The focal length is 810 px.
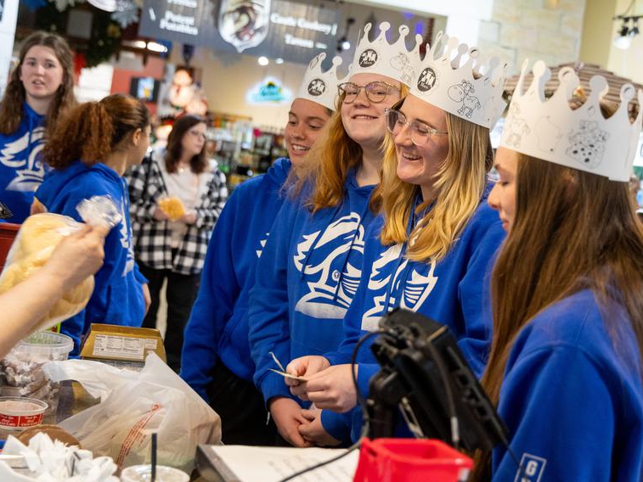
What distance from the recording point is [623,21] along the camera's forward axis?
7493 mm

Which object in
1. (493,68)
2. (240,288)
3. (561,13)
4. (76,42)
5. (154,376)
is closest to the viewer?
(154,376)

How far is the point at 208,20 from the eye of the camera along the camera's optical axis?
6678 millimetres

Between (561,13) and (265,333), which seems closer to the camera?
(265,333)

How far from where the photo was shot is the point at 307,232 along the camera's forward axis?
238cm

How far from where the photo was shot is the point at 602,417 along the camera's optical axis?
1201 millimetres

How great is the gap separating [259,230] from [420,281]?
3.06 ft

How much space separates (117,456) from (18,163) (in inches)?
101

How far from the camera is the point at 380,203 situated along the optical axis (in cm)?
232

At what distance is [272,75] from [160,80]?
1860mm

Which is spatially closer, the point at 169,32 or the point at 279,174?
the point at 279,174

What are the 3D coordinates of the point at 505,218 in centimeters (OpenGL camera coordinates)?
(33, 4, -147)

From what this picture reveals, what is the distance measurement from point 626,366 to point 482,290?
65 centimetres

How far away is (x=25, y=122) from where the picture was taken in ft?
13.0

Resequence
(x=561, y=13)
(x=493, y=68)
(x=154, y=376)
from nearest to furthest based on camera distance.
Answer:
(x=154, y=376)
(x=493, y=68)
(x=561, y=13)

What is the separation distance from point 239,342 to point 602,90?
60.6 inches

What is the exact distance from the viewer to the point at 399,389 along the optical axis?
3.43 feet

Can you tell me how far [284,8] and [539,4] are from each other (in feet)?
6.88

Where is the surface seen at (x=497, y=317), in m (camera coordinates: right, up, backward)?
(0.31, -0.14, -1.45)

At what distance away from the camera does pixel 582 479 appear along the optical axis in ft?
3.92

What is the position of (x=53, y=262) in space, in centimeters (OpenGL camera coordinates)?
(-47, -4, -143)

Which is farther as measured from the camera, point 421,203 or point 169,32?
point 169,32

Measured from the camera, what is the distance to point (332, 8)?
7.56 m
